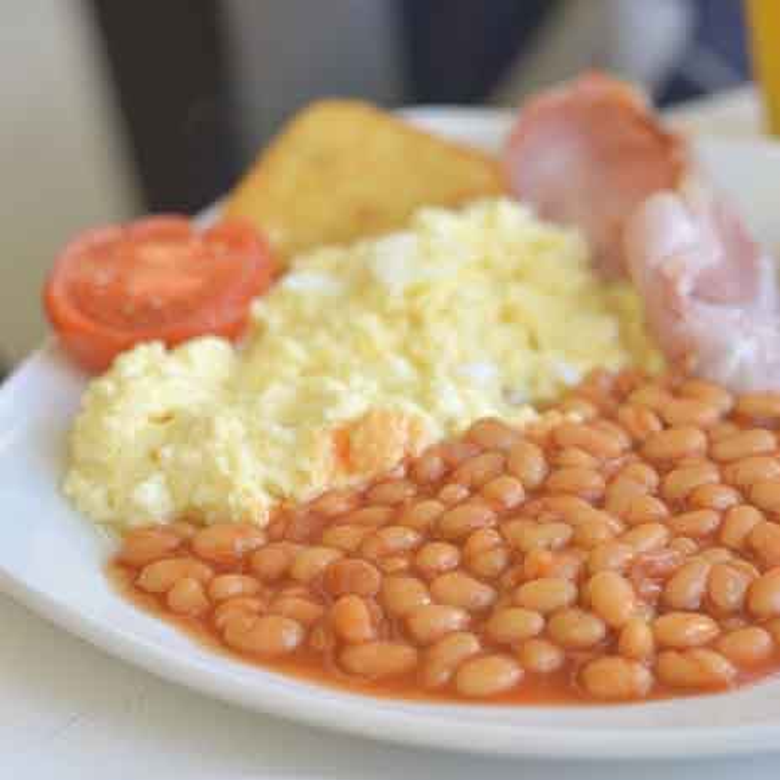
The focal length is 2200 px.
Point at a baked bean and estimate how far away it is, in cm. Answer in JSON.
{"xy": [264, 634], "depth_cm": 43.4}
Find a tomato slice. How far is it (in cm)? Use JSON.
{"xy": [155, 284], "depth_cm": 52.1}
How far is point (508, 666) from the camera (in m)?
0.425
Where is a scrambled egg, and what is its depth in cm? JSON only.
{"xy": [352, 367], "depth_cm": 49.5}
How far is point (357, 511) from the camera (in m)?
0.467
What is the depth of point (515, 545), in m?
0.453
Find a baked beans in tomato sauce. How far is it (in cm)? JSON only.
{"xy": [589, 548], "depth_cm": 45.0}
